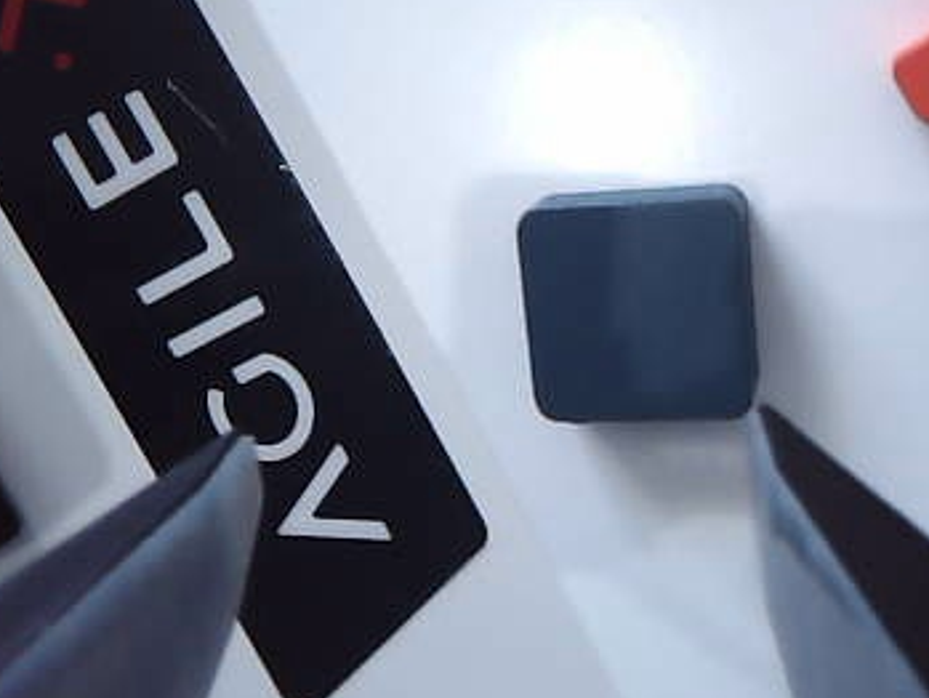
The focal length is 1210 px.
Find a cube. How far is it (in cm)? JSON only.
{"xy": [637, 275], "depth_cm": 17.0}
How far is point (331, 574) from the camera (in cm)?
25.0
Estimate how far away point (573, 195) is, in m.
0.179
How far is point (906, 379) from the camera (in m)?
0.178
